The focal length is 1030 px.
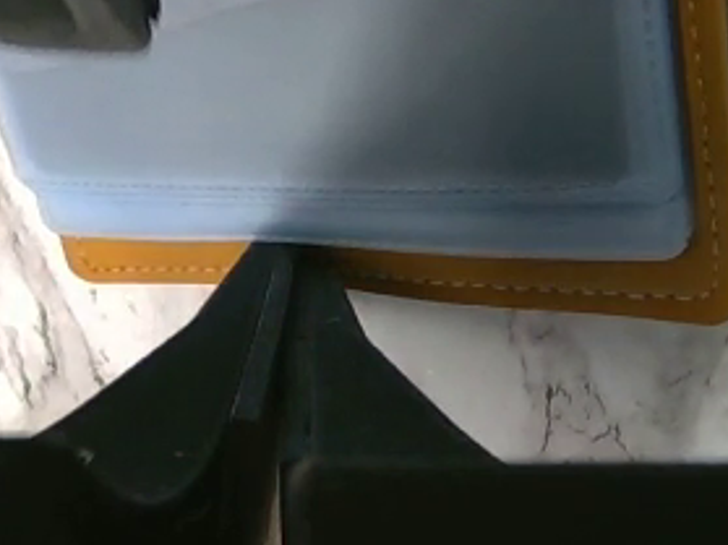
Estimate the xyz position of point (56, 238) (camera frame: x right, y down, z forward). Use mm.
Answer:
(-53, -6, 173)

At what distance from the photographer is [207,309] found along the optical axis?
4.54 inches

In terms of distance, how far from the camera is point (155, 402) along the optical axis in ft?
0.290

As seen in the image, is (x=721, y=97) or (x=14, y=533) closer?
(x=14, y=533)

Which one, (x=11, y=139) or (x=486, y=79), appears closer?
(x=486, y=79)

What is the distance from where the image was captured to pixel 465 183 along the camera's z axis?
4.93 inches

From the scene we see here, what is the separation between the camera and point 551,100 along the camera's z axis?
115 millimetres

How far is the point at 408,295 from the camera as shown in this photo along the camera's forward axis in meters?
0.145

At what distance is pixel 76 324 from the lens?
18.4cm

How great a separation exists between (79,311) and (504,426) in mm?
77

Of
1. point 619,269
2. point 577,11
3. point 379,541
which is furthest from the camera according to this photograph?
point 619,269

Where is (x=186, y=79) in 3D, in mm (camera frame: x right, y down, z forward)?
(-23, -25, 130)

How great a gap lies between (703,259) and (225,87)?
0.063 m

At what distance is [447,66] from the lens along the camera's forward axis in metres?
0.117

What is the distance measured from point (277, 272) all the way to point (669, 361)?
5.4 cm

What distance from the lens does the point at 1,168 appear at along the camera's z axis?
0.169 meters

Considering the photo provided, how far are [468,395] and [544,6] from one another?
0.067 meters

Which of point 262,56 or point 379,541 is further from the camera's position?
point 262,56

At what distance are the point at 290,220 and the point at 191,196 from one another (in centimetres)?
1.5

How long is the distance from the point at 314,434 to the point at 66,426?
0.066 feet

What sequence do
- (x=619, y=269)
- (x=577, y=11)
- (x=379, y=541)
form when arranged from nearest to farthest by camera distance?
(x=379, y=541) < (x=577, y=11) < (x=619, y=269)

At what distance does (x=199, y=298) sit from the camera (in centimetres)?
16.8

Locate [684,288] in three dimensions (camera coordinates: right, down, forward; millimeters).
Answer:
(39, 2, 128)
